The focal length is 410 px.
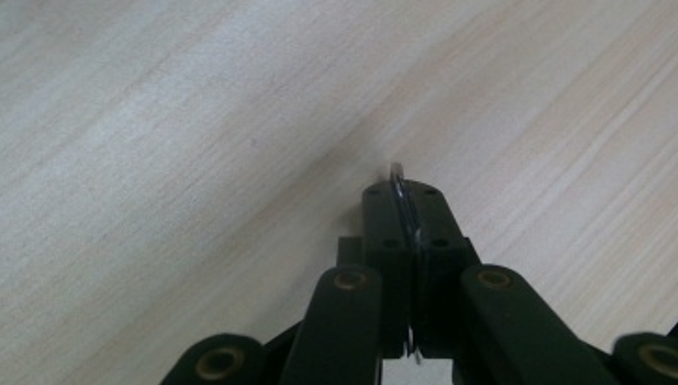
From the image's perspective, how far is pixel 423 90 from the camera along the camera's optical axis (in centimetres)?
12.3

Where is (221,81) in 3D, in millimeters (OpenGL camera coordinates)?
(-32, 30, -111)

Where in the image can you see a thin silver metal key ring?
(400, 197)

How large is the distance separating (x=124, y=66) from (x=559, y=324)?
0.112 meters

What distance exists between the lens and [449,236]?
7.9 centimetres

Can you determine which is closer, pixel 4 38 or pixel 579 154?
pixel 4 38

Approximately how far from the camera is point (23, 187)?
105 millimetres

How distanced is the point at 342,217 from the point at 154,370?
0.068 m

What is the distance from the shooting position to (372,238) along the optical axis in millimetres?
82

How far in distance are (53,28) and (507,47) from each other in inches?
4.98

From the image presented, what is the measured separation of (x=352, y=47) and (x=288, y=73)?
2.0 centimetres

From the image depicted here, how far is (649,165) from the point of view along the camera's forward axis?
144 mm

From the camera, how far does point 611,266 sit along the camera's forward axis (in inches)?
5.74

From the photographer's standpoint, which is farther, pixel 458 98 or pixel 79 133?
pixel 458 98

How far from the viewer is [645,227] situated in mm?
147

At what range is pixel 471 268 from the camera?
0.076 m

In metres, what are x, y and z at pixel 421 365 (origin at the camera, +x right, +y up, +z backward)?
(0.027, -0.057, -0.133)

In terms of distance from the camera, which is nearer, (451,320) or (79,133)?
(451,320)
